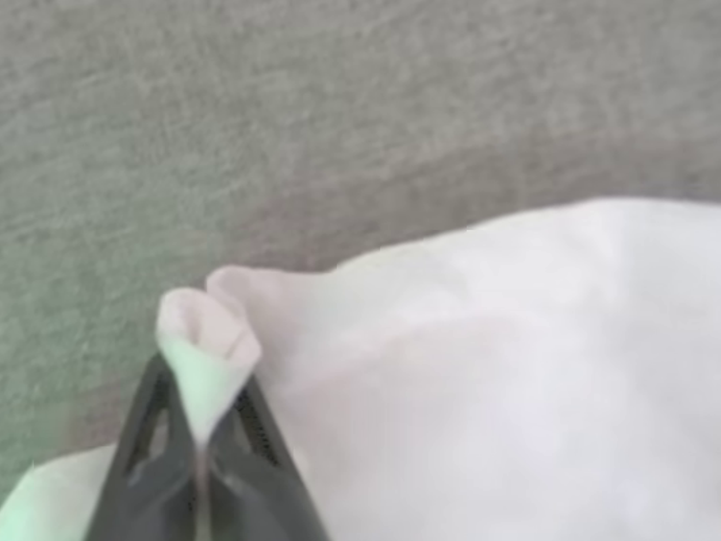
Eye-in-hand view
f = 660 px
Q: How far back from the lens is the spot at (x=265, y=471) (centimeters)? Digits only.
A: 7.8
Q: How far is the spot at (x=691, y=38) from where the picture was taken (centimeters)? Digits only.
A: 11.2
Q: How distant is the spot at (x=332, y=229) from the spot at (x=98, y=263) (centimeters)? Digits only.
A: 3.7
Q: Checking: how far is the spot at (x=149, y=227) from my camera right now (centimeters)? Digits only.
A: 10.0
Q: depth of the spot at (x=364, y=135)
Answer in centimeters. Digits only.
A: 10.5
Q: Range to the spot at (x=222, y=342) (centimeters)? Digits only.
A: 9.1
